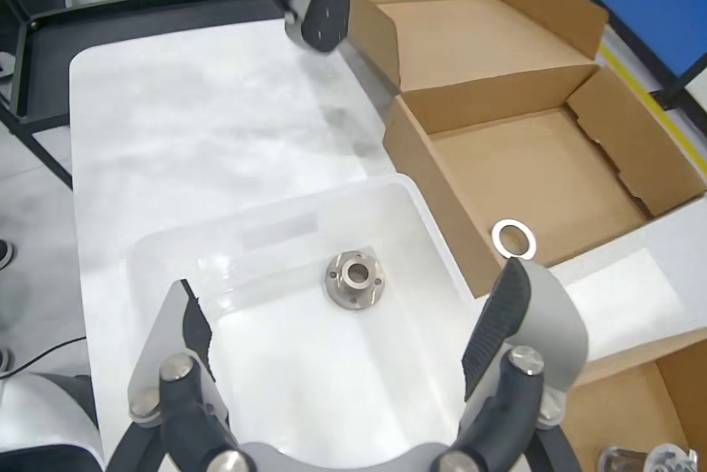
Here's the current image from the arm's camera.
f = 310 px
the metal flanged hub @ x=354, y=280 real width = 56 millimetres
